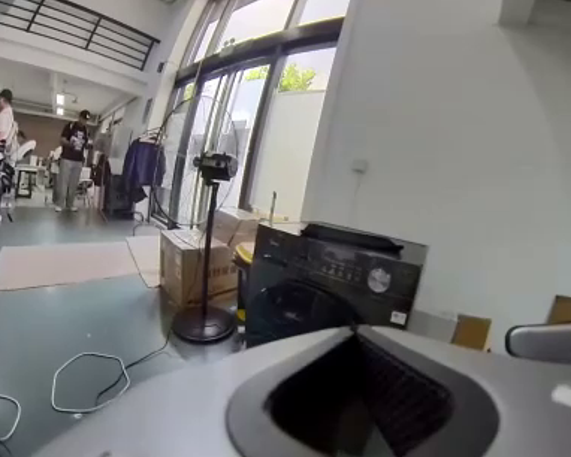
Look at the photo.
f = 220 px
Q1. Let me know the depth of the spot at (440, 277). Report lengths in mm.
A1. 1033

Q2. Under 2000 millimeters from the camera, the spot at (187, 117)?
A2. no

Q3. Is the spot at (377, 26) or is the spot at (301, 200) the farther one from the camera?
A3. spot at (301, 200)

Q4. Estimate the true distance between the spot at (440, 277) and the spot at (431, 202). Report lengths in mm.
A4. 431

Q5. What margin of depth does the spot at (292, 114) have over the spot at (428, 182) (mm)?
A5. 1005

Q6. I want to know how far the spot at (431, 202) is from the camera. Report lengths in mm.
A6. 1056

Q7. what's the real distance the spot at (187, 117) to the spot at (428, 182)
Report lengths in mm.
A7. 3407

